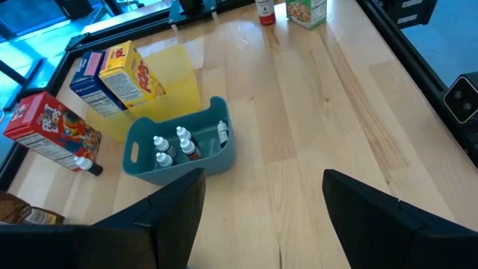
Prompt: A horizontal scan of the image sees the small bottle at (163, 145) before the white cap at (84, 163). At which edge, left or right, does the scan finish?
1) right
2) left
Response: 2)

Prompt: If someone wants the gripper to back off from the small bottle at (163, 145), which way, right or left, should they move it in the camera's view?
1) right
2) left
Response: 1)

